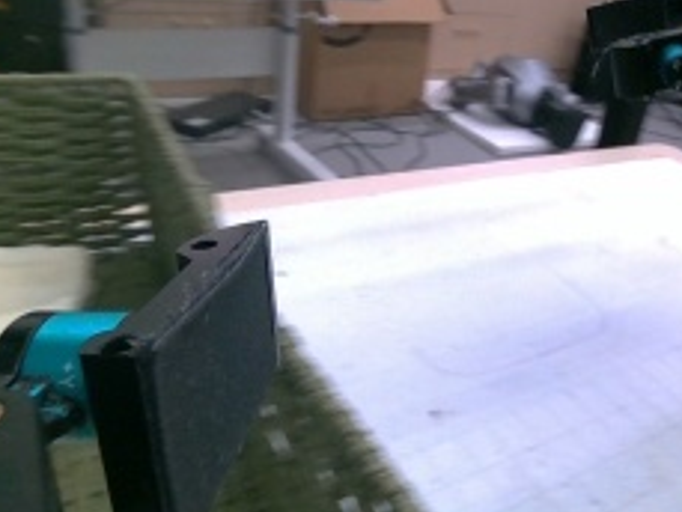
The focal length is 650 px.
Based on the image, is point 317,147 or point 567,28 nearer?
point 317,147

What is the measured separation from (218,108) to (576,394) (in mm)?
2308

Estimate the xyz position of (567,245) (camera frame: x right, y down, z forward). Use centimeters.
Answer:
(18.5, -0.8, 50.7)

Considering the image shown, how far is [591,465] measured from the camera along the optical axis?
31.2cm

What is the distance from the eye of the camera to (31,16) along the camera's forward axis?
254.7 cm

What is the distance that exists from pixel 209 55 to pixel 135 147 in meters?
1.707

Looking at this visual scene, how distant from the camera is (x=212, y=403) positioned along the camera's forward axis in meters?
0.083

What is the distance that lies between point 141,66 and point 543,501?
1.876 m

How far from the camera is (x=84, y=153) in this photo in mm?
396

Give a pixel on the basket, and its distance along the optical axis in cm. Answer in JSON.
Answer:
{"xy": [10, 156], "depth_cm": 38.3}

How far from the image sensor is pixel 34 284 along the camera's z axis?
389 mm

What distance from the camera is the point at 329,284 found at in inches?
17.31

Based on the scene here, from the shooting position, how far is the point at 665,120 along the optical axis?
10.591 ft

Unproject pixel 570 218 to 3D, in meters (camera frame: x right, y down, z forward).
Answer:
(0.204, -0.033, 0.551)

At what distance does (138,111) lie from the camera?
14.73 inches

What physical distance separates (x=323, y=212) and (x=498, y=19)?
2.855 m

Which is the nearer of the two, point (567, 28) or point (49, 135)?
point (49, 135)

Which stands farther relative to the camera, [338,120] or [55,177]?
[338,120]
